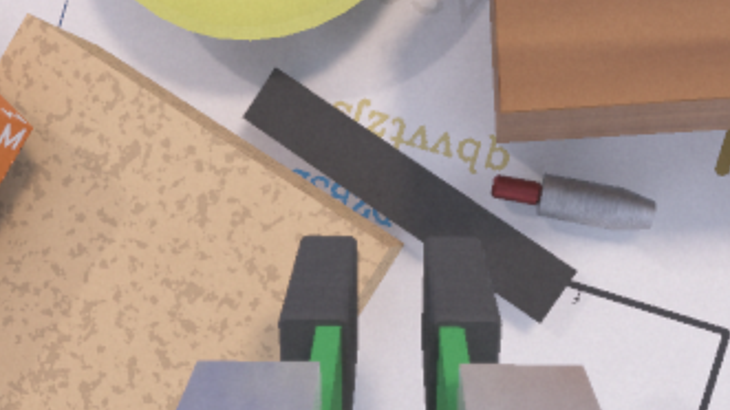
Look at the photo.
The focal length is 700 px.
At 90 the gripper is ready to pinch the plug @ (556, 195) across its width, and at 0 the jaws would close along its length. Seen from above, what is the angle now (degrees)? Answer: 11°
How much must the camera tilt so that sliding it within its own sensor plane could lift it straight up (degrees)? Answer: 80°
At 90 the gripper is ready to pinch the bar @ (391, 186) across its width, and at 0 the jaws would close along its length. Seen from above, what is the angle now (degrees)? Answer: 34°
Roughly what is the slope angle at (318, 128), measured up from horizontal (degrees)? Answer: 0°
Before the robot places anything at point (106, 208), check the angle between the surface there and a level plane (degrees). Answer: 0°
